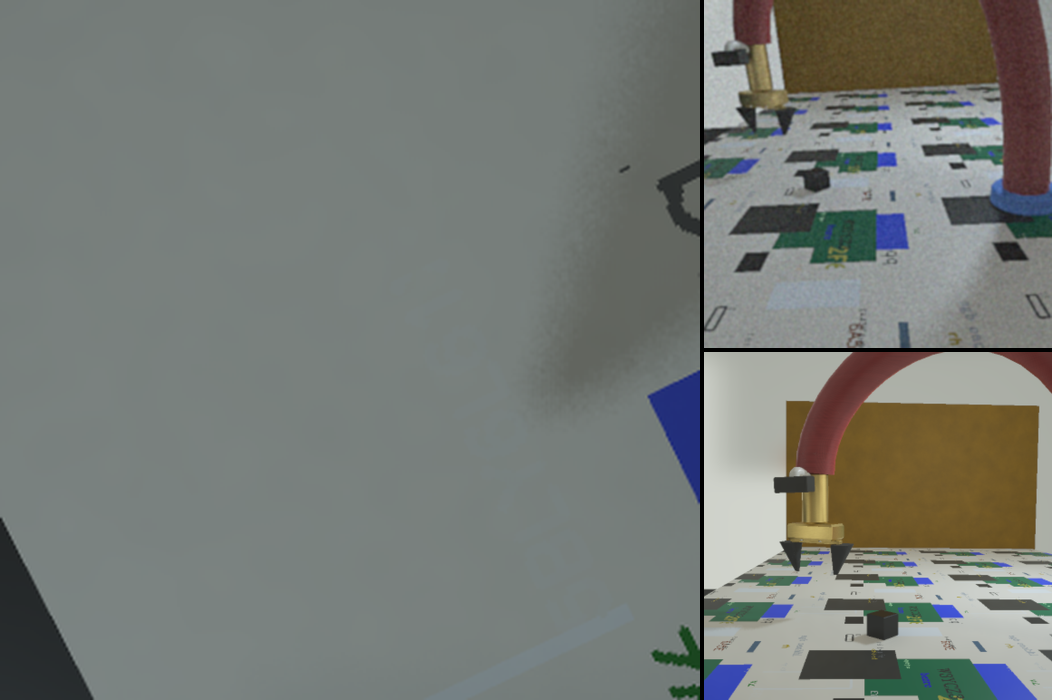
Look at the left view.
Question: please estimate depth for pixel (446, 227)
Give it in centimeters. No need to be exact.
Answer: 19 centimeters from the camera.

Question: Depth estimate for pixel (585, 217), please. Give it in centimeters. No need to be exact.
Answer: 18 centimeters or so.

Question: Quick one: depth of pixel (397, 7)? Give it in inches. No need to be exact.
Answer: It's 7 inches away.

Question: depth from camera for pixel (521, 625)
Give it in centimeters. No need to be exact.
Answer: The camera is 19 centimeters from pixel (521, 625).

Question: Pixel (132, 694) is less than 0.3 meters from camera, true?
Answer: yes

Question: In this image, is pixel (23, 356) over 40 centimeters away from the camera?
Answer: no

